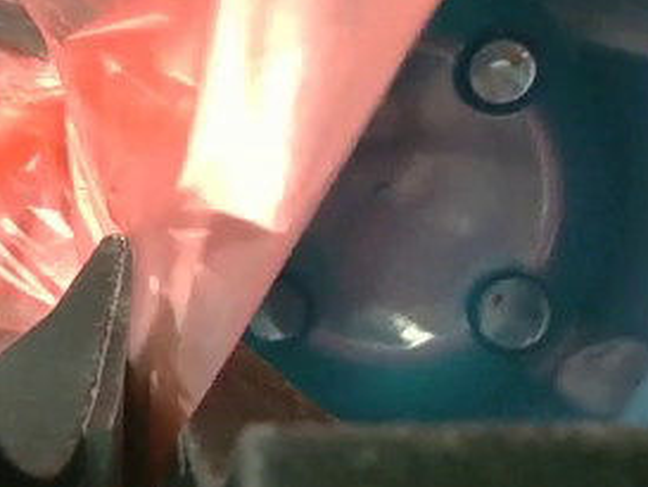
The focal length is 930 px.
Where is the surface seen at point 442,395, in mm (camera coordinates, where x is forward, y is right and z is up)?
(449, 52, -68)

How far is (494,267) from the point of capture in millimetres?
450

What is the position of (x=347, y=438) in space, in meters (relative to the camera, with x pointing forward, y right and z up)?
(0.040, 0.001, -0.008)

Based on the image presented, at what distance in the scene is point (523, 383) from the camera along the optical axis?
435 mm

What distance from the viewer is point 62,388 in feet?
0.281

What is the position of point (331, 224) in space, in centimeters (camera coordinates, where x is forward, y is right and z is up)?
(47.1, 0.2, 1.0)

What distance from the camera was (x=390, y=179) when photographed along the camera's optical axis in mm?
464

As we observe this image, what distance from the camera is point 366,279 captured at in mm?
465

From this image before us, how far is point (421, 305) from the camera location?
0.458 metres

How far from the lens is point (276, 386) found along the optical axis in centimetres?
9.1

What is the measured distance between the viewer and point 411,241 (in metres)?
0.460

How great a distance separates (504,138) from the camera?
0.451 metres
